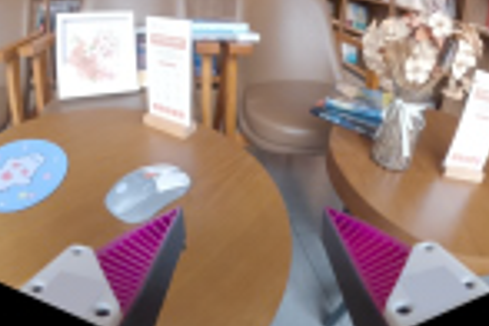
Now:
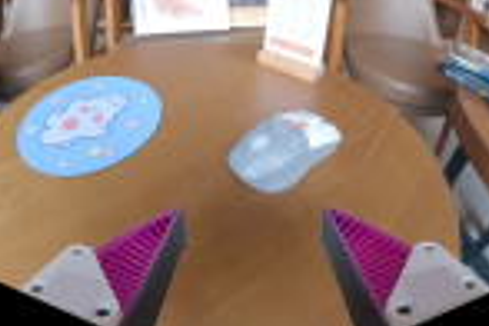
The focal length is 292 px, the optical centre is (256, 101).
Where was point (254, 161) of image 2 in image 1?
[119, 201]
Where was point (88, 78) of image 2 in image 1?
[18, 140]
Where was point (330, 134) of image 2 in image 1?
[180, 180]
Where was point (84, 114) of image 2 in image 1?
[16, 168]
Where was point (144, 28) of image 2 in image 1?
[66, 92]
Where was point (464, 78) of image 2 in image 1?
[338, 118]
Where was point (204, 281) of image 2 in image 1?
hidden
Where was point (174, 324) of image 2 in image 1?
hidden
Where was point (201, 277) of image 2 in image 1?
hidden
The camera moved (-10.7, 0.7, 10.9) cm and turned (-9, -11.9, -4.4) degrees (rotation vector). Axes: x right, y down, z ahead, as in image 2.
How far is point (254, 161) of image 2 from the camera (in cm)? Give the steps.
Same point in image 1: (119, 201)
Lens distortion: too large to triangulate
Depth by eye ~ 26.3 cm
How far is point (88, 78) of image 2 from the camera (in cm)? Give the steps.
Same point in image 1: (18, 140)
Lens distortion: too large to triangulate
Depth by eye ~ 40.4 cm
